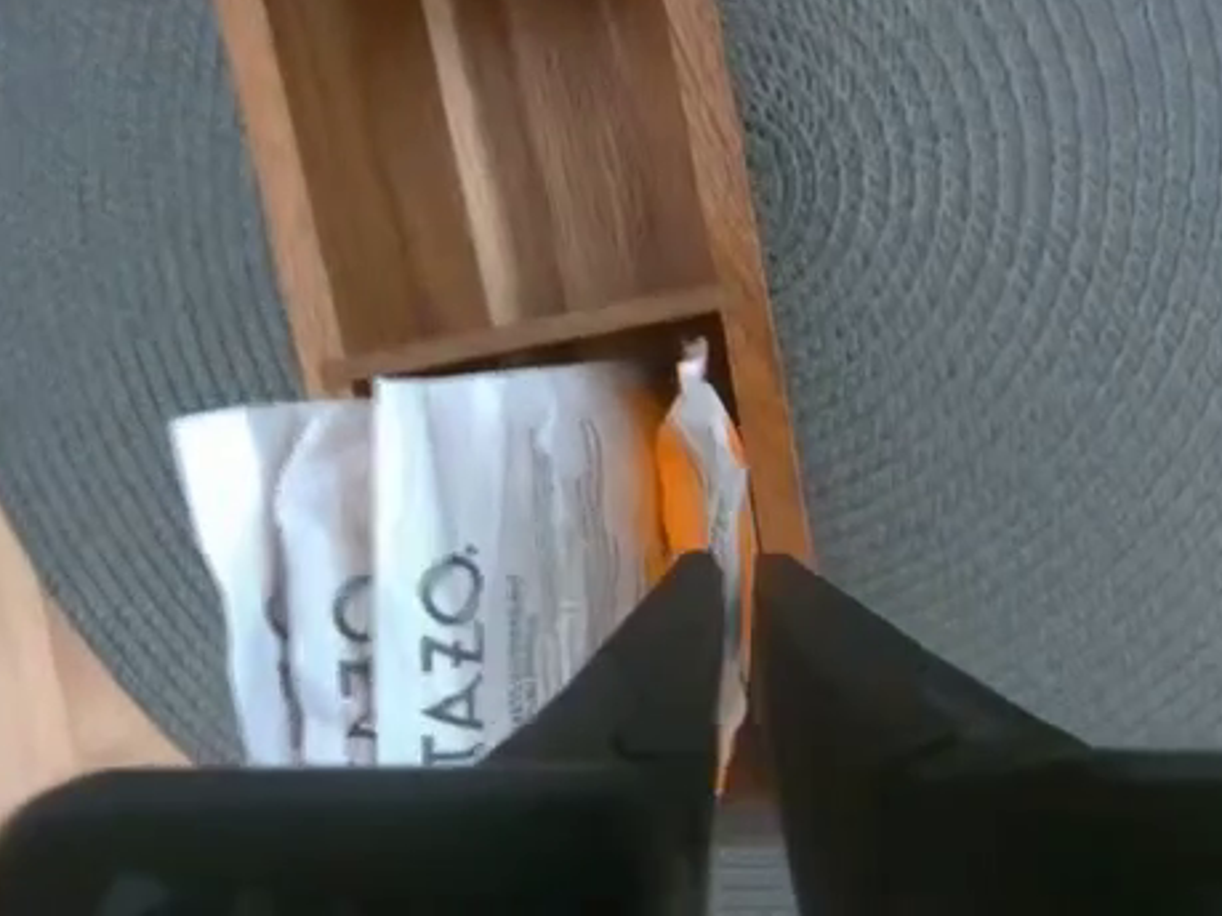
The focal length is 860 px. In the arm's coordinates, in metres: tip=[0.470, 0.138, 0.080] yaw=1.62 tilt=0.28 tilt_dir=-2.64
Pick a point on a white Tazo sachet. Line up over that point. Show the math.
White Tazo sachet: at (520, 557)
Spot straight below the gripper: (746, 536)
Offset right in the picture ~ -0.033 m
Offset up in the picture ~ 0.000 m
Picture right, in the arm's axes = (cos(yaw), sin(yaw)) = (cos(1.62), sin(1.62)) = (-0.049, 0.999)
Picture up, in the arm's axes = (-sin(yaw), cos(yaw)) = (-0.999, -0.049)
Move = offset right * picture right + offset up * picture up = -0.033 * (-0.049, 0.999) + 0.000 * (-0.999, -0.049) = (0.002, -0.033) m
Goal = tip + move = (0.470, 0.138) + (0.002, -0.033) = (0.472, 0.105) m
Distance to move = sqrt(0.002**2 + (-0.033)**2) = 0.033 m
Lined up before the move (within 0.02 m)? 0.033 >= 0.02, so no
